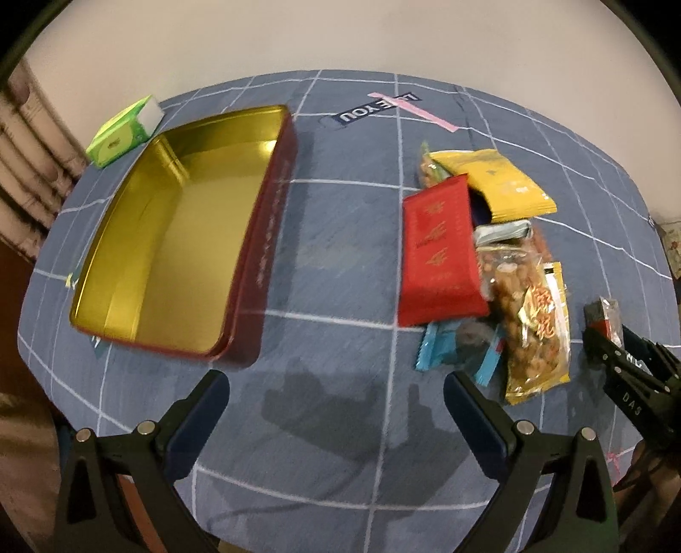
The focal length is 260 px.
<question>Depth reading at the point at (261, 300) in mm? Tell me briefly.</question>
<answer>The camera depth at the point at (261, 300) is 170 millimeters.</answer>
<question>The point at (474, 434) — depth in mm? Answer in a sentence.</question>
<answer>The distance between the lens and the point at (474, 434) is 74 millimeters.</answer>
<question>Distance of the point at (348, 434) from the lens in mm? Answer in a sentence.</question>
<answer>Along the camera's viewing axis, the point at (348, 434) is 147 millimeters out.</answer>
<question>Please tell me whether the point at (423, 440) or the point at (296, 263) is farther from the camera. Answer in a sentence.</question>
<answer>Looking at the point at (423, 440) and the point at (296, 263), the one further back is the point at (296, 263).</answer>
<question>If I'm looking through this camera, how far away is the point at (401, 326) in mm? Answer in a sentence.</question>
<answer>The distance from the camera to the point at (401, 326) is 171 millimeters.</answer>
